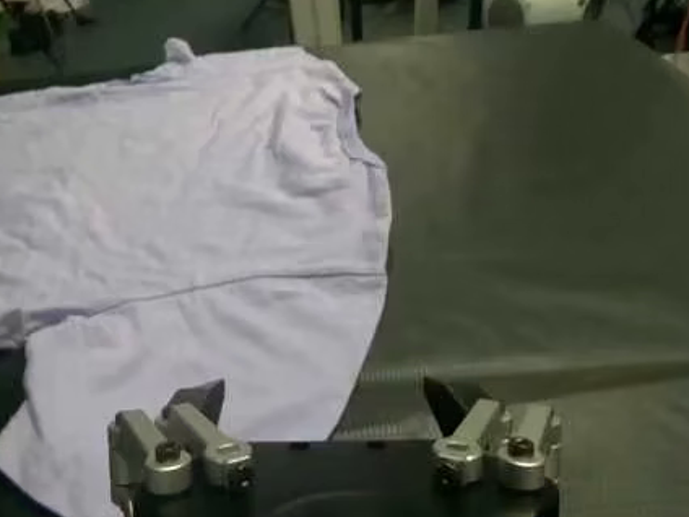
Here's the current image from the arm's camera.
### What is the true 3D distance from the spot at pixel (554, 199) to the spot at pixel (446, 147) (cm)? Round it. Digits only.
9

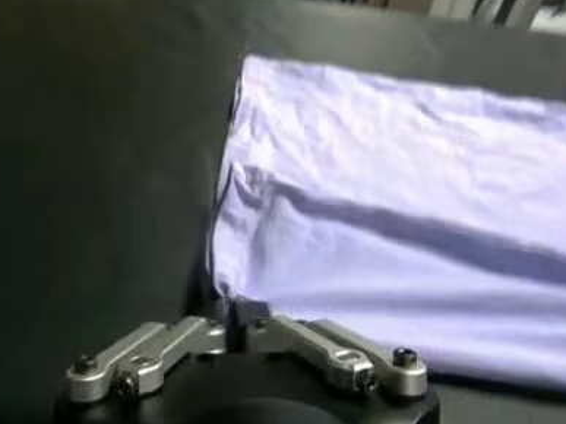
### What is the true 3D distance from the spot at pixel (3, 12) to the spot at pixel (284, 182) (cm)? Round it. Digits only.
38

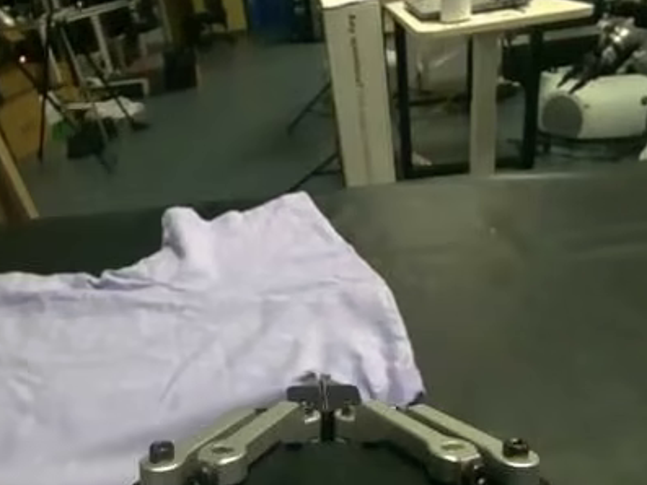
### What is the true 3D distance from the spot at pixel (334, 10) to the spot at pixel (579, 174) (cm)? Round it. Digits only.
80

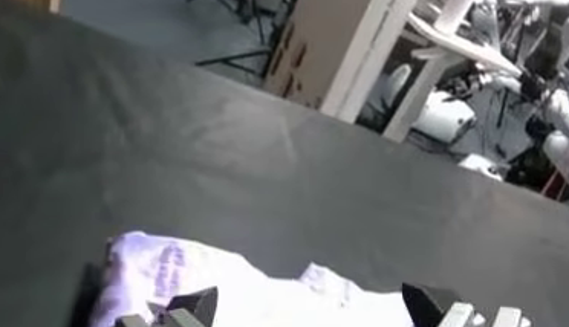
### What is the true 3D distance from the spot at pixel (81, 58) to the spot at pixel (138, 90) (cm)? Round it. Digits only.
7

